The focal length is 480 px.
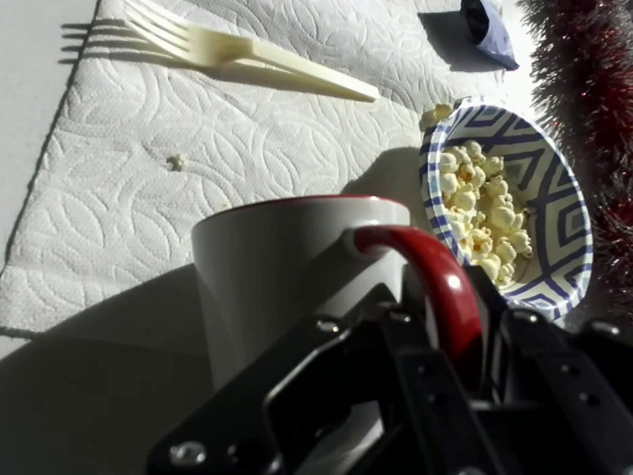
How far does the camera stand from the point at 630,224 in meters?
0.367

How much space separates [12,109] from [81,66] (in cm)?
3.6

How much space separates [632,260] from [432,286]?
31.2 centimetres

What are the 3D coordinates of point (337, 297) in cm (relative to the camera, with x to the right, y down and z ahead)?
(0.7, 1.9, 15.0)

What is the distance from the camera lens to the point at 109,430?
0.194m

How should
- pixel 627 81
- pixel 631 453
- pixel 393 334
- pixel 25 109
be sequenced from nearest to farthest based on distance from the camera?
1. pixel 631 453
2. pixel 393 334
3. pixel 25 109
4. pixel 627 81

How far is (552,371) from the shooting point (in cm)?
9.0

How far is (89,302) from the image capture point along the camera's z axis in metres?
0.204

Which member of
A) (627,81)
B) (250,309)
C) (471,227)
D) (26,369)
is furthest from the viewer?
(627,81)

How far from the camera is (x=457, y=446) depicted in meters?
0.073

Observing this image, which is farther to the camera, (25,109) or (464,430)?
(25,109)

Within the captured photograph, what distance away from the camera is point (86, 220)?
8.37 inches

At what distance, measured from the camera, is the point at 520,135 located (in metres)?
0.331

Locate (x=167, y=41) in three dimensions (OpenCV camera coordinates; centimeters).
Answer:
(-7.4, -9.9, 25.1)

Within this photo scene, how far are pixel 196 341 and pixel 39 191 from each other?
0.290 ft

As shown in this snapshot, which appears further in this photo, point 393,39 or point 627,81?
point 627,81

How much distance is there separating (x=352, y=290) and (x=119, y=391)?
4.38 inches

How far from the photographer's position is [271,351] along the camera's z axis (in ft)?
0.366

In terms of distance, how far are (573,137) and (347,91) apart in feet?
0.764

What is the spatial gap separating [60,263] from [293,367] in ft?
0.456

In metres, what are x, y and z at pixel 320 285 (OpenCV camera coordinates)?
(0.001, 0.015, 0.148)

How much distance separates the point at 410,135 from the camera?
0.324 m
